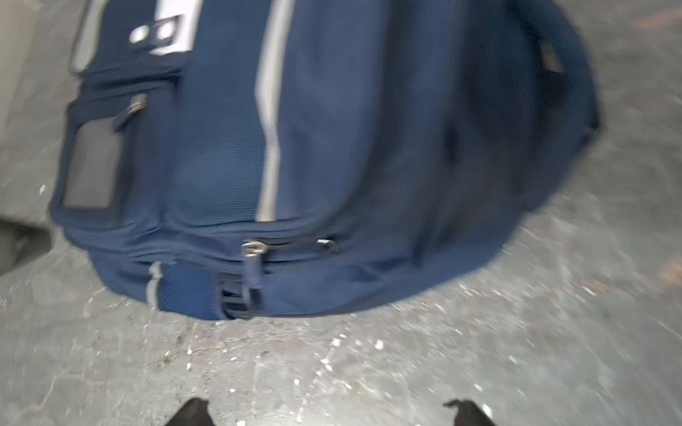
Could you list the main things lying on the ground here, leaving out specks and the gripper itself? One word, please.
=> Backpack
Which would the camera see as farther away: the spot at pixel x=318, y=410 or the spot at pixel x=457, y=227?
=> The spot at pixel x=318, y=410.
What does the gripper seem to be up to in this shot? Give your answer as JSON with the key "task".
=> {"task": "approaching or handling a bag on the floor"}
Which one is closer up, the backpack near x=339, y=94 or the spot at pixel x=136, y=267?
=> The backpack near x=339, y=94.
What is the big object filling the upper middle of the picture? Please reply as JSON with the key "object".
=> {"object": "backpack"}
